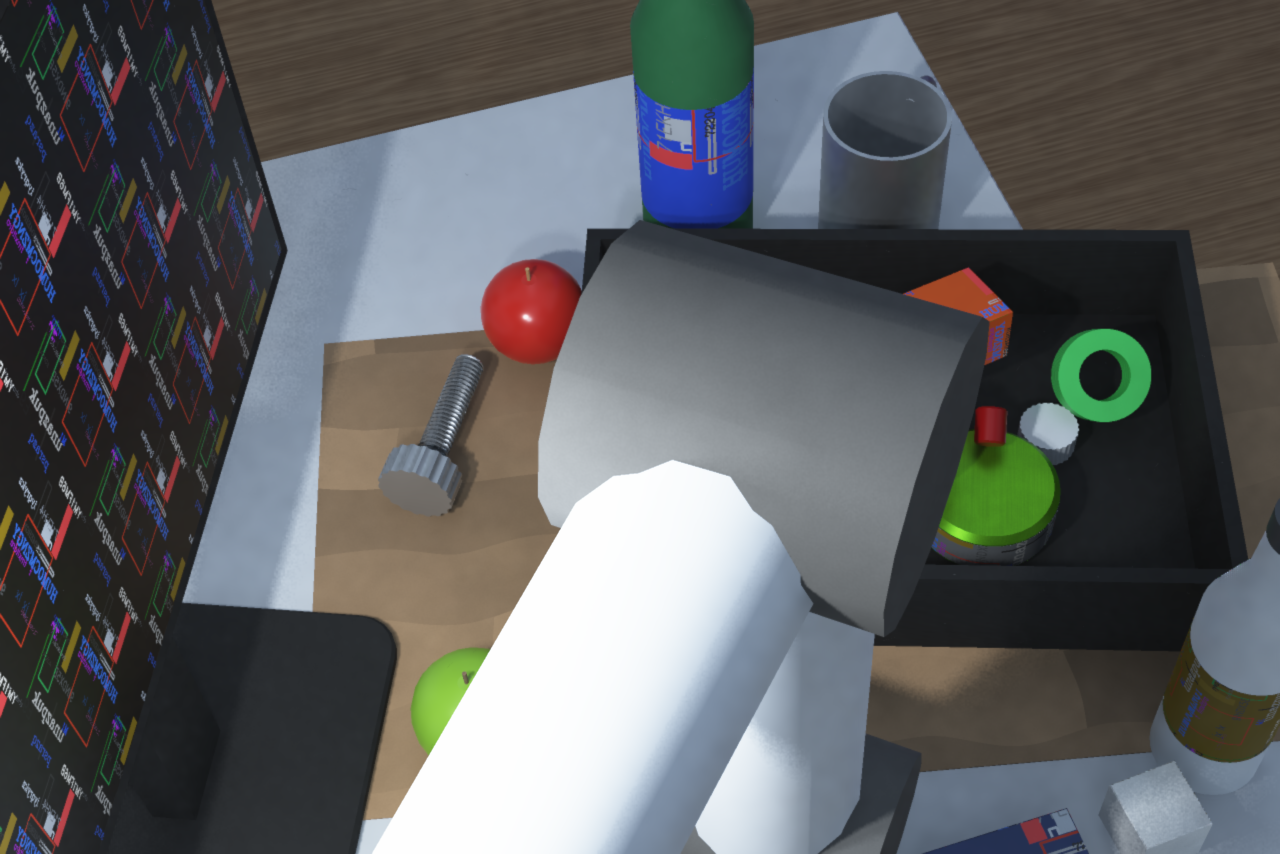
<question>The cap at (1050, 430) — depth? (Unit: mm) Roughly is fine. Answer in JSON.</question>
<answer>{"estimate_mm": 1108}</answer>
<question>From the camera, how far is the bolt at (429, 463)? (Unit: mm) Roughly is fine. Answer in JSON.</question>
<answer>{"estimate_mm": 1084}</answer>
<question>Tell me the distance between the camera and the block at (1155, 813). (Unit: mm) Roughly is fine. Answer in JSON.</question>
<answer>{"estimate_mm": 937}</answer>
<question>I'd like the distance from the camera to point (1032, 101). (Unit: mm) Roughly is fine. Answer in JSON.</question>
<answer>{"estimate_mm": 2630}</answer>
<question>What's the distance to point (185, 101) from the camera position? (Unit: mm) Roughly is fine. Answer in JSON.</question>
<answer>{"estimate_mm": 884}</answer>
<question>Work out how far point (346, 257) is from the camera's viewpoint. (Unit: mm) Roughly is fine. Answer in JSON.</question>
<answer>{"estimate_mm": 1251}</answer>
